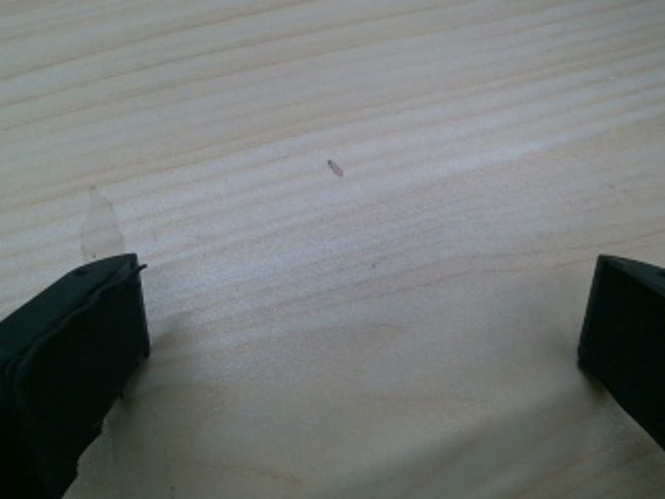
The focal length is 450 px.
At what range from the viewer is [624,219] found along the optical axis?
11.2cm

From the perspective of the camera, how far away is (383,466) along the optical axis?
87 millimetres

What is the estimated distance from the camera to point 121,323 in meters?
0.076

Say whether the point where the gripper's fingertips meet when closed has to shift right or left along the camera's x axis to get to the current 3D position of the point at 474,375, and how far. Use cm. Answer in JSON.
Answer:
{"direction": "right", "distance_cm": 2.3}

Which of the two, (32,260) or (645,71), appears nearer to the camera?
(32,260)

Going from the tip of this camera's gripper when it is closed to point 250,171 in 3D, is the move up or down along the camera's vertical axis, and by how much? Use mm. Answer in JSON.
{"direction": "up", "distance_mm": 28}

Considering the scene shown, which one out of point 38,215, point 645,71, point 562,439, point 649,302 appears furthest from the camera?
point 645,71

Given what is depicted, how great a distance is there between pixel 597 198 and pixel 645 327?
0.056 meters

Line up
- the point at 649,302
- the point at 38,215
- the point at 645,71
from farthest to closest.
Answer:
1. the point at 645,71
2. the point at 38,215
3. the point at 649,302

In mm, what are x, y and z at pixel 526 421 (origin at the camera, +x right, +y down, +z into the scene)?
(39, 35, 92)

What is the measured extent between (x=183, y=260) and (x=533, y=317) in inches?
3.21

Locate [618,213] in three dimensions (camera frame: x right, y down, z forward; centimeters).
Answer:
(7.1, -0.9, 11.3)

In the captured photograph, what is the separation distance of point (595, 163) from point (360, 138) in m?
0.062

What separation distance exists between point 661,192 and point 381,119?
7.4cm

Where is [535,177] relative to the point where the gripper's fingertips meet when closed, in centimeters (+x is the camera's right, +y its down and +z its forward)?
(4.6, -2.6, 0.4)

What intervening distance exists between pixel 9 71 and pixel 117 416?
0.115 metres

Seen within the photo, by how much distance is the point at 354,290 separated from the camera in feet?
0.341

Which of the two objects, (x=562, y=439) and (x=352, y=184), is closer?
(x=562, y=439)

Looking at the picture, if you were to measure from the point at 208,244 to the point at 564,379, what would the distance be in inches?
3.34

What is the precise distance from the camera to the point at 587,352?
9.5 centimetres

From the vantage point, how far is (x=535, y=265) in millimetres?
107

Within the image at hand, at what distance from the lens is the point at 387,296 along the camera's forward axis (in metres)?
0.103

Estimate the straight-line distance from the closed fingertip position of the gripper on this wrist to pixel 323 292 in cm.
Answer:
1.4

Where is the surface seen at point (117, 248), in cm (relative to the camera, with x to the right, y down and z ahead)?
(-5.3, 0.0, 10.9)

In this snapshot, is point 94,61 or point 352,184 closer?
point 352,184

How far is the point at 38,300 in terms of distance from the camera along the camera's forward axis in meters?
0.069

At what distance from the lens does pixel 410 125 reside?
4.94 inches
